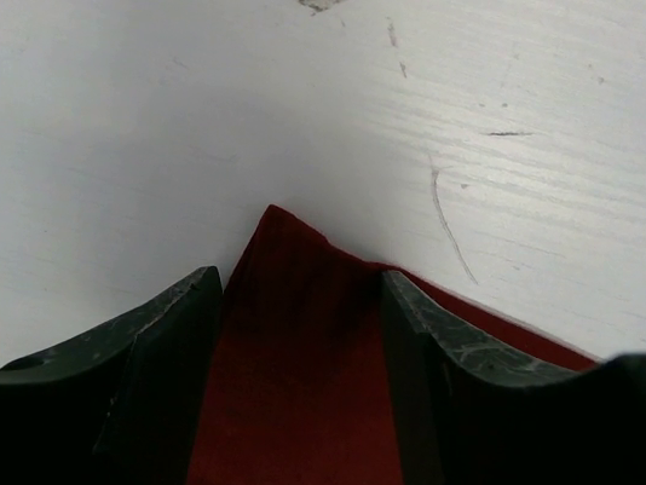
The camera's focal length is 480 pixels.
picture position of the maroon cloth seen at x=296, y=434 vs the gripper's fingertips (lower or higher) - lower
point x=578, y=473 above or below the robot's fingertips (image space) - below
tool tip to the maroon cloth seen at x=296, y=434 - 5.9cm
